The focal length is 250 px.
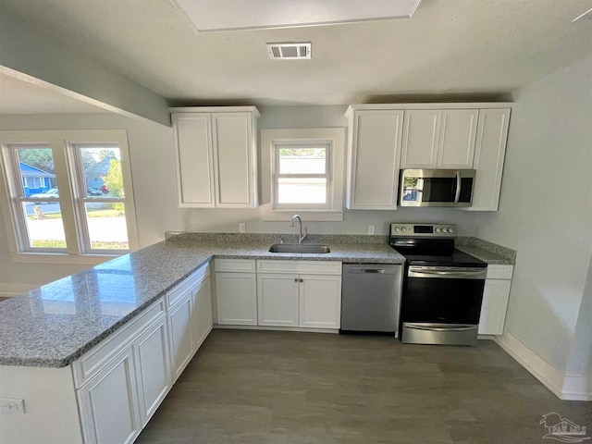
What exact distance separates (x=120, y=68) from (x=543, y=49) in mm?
3068

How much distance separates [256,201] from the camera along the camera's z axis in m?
2.90

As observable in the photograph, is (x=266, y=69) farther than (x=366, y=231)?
No

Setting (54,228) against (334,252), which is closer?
(334,252)

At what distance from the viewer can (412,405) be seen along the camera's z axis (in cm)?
184

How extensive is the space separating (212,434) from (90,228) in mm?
3157

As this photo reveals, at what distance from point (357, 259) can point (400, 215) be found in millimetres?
932

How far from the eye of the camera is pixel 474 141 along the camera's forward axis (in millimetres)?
2541

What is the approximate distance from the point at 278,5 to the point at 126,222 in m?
3.12

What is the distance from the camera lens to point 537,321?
6.96ft

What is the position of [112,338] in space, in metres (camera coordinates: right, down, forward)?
(-0.94, 0.59, 1.27)

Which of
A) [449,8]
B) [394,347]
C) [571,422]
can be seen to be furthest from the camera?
[394,347]

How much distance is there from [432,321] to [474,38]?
7.76ft

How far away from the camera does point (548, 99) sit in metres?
2.07

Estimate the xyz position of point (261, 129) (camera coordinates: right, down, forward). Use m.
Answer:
(-0.41, -1.10, 2.95)

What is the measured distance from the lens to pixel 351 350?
2451 millimetres

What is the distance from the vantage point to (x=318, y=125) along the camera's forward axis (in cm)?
292

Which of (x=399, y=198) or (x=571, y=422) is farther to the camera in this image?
(x=399, y=198)

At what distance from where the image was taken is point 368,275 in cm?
253

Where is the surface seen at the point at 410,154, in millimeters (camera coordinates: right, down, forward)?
(1204, -707, 2615)

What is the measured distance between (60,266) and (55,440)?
315 centimetres

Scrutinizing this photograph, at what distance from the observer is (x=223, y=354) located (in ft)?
7.77

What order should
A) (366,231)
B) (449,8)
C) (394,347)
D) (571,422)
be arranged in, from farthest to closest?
(366,231), (394,347), (571,422), (449,8)
